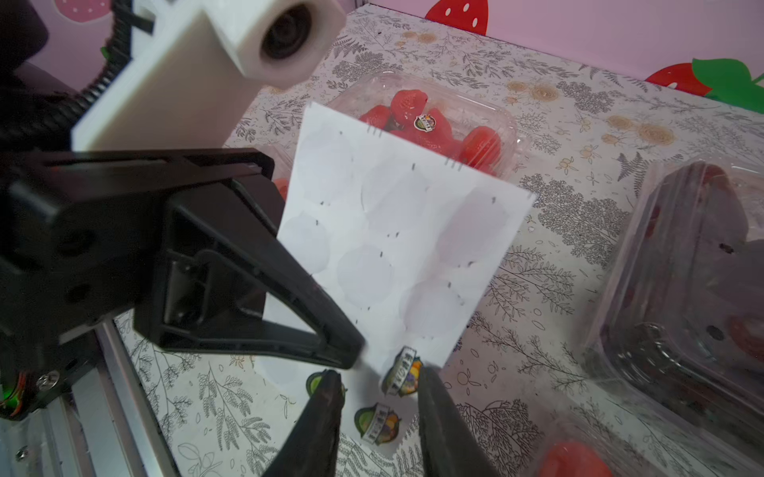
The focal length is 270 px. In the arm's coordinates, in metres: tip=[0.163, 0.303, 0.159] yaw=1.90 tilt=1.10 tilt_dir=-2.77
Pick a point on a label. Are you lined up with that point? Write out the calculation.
Label: at (372, 433)
Spot straight below the gripper: (380, 390)
Offset right in the picture ≈ -0.004 m
Offset up in the picture ≈ -0.012 m
Picture right, in the arm's axes = (cos(yaw), sin(yaw)) = (cos(1.90), sin(1.90)) = (-0.323, 0.946)
Picture up, in the arm's axes = (-sin(yaw), cos(yaw)) = (-0.946, -0.323)
Move = offset right * picture right + offset up * picture up = -0.004 * (-0.323, 0.946) + (-0.012) * (-0.946, -0.323) = (0.013, 0.000) m
New position = tip + move = (0.163, 0.303) + (0.013, 0.000) = (0.176, 0.303) m
Length of the move = sqrt(0.013^2 + 0.000^2) = 0.013 m
Lined up (within 0.02 m)? 0.013 < 0.02, so yes
